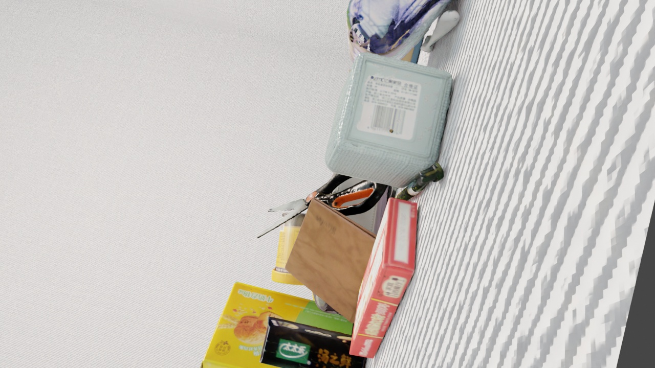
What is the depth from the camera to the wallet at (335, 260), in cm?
53.4
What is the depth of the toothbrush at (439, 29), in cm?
47.7
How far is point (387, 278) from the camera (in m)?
0.411
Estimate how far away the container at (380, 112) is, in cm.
40.6
